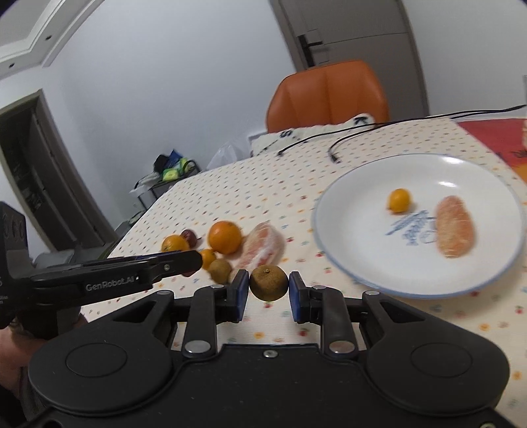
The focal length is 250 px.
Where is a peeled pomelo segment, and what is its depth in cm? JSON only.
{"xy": [262, 244], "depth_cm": 25.3}
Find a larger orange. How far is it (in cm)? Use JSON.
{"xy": [224, 238], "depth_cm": 27.2}
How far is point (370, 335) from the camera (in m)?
0.07
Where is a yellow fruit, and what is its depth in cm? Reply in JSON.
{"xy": [399, 200], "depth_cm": 22.8}
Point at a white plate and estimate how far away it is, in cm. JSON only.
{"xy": [388, 252], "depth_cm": 20.4}
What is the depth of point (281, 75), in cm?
150.3
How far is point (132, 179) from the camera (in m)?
2.20
